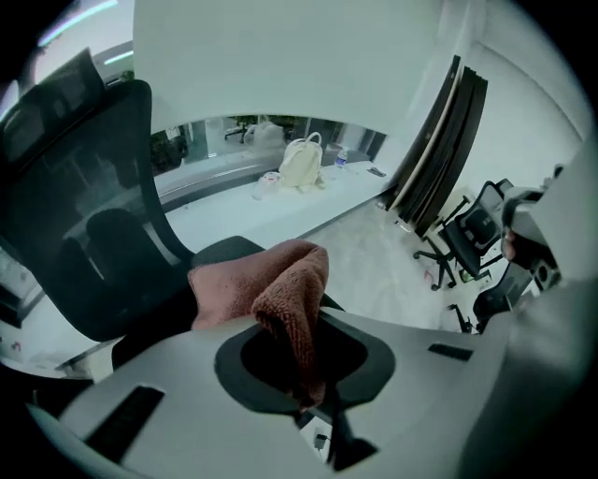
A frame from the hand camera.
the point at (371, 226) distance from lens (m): 1.306
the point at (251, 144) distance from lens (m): 0.810
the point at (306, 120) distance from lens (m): 0.712
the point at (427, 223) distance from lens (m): 1.318
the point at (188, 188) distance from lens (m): 0.553
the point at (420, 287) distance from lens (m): 1.005
